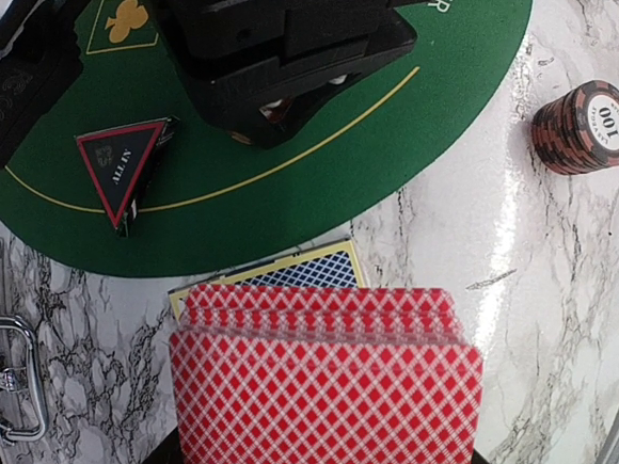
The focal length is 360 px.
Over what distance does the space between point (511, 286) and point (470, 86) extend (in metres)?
0.102

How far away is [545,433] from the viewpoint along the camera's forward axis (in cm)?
16.0

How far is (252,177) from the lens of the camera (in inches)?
6.78

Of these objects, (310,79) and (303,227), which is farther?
(303,227)

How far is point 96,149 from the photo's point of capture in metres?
0.171

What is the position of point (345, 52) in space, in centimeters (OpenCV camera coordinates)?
(0.9, -4.4, 8.1)

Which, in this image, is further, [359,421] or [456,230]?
[456,230]

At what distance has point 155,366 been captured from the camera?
0.186 m

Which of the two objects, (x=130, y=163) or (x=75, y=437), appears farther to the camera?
(x=75, y=437)

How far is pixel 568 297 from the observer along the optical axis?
15.7 centimetres

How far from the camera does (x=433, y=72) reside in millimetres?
159

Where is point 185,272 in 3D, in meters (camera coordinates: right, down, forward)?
(-0.064, 0.021, 0.178)

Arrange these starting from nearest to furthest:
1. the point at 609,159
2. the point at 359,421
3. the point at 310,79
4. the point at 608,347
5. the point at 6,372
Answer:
the point at 359,421 < the point at 310,79 < the point at 609,159 < the point at 608,347 < the point at 6,372

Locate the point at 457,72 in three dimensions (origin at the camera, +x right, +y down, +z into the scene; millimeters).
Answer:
(73, -80, 158)

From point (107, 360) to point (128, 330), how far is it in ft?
0.099

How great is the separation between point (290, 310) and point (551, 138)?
0.150 m

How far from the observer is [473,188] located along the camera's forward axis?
6.37 inches

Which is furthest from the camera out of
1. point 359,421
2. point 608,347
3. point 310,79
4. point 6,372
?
point 6,372

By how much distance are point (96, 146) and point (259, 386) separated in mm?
171

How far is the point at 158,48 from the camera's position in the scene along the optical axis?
176mm

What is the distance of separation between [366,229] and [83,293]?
0.563ft

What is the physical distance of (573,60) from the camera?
0.150m

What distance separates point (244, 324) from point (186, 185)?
125 millimetres
